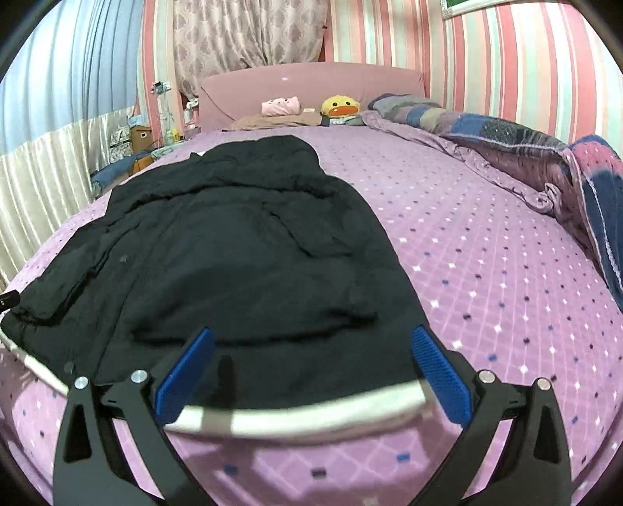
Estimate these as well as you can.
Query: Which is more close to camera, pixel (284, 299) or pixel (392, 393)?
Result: pixel (392, 393)
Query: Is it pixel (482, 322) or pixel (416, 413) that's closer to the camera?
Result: pixel (416, 413)
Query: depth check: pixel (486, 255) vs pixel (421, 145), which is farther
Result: pixel (421, 145)
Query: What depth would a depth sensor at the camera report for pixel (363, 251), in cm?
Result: about 21.7 cm
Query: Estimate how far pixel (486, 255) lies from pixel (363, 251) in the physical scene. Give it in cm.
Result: about 19.3 cm
